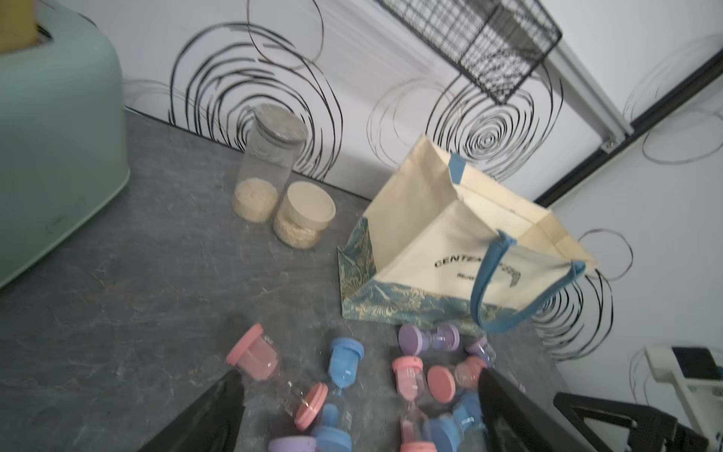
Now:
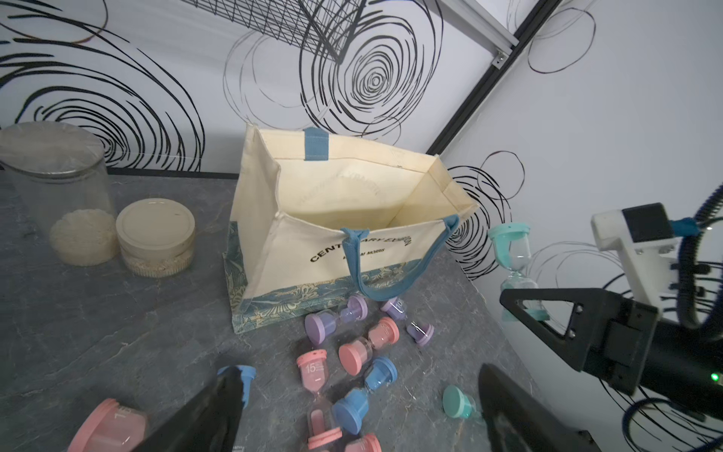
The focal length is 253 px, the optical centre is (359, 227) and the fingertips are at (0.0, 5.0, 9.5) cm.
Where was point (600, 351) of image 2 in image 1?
out of view
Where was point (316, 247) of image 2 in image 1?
[448, 251]
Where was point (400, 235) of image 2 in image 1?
[520, 267]
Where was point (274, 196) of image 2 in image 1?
[439, 191]
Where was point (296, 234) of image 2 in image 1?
[449, 227]
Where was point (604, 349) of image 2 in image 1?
out of view
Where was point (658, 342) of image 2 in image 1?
out of view
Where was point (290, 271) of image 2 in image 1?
[416, 268]
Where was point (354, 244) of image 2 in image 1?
[503, 249]
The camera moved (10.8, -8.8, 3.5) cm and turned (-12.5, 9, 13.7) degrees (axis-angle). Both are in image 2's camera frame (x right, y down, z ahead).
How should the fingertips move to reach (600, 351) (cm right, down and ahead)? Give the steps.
In image 1: out of view, so can't triangulate
Depth by eye ≈ 20.4 cm
Right of the camera ≈ 19.6 cm
Down from the camera ≈ 9.4 cm
From the fingertips = (right, down, depth) - fingertips = (19.6, 9.4, 20.4) - (0.0, 5.0, 9.5) = (19.6, 4.4, 10.9) cm
Between the fingers? no
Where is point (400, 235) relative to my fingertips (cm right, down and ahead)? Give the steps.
In image 1: (520, 267)
Lens distortion: small
Without the rotation = (520, 267) rotated by (12.5, -9, -13.7) degrees = (468, 179)
Shift in x = 468 - 400 = 68 px
Pixels from centre = 468 - 359 = 109 px
Depth = (focal length · move right - pixels from centre · move ahead) / shift = (253 · 10.8 - 109 · 3.5) / 68 = (2732.4 - 381.5) / 68 = 2350.9 / 68 = 34.6 cm
Right of the camera = (x - centre x) · depth / focal length = (400 - 359) · 34.6 / 253 = 5.6 cm
Down from the camera = (y - centre y) · depth / focal length = (235 - 227) · 34.6 / 253 = 1.1 cm
From the fingertips = (right, down, depth) - fingertips = (5.6, 1.1, 34.6) - (0.0, 5.0, 9.5) = (5.6, -3.9, 25.1) cm
Between the fingers? no
